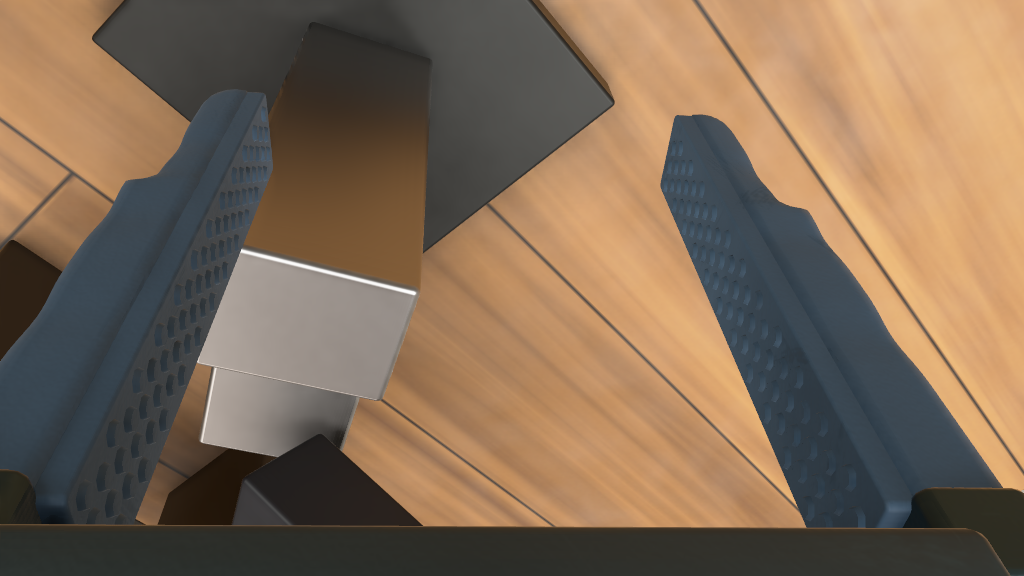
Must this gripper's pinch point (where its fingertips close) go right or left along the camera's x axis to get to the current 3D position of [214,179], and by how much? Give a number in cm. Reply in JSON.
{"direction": "left", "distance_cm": 3.9}

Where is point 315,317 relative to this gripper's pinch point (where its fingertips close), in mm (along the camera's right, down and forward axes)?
(-41, 37, 34)

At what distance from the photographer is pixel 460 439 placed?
0.48m

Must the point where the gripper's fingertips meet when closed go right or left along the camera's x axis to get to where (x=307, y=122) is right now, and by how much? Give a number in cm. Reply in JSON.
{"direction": "left", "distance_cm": 5.4}

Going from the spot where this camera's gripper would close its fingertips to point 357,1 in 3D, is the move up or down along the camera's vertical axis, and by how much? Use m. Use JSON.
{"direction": "up", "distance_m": 0.080}

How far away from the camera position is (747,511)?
0.54 meters

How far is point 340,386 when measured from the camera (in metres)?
0.21

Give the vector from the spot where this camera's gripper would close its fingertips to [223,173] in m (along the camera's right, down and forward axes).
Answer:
(-0.038, 0.012, -0.036)

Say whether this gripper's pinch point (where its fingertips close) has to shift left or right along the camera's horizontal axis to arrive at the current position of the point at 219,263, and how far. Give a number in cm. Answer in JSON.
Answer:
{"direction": "left", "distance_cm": 3.8}

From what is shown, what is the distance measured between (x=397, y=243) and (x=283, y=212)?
0.03m

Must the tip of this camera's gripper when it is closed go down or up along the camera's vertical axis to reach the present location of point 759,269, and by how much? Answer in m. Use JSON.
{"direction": "down", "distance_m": 0.027}

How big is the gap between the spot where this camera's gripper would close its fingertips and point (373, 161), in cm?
8.2

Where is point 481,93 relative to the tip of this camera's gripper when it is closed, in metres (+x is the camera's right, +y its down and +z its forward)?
(-0.005, -0.051, 0.170)

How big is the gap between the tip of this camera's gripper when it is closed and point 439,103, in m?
0.18

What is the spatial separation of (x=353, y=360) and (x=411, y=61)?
0.496 feet

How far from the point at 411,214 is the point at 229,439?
0.394ft

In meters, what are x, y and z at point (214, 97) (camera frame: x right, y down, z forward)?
(-0.056, -0.036, 0.152)

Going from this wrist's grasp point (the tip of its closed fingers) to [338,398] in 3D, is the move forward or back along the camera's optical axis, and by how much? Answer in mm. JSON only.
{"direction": "forward", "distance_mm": 111}

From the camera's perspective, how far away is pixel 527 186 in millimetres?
386

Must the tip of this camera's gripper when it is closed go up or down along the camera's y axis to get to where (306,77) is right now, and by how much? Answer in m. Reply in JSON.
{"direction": "up", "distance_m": 0.041}
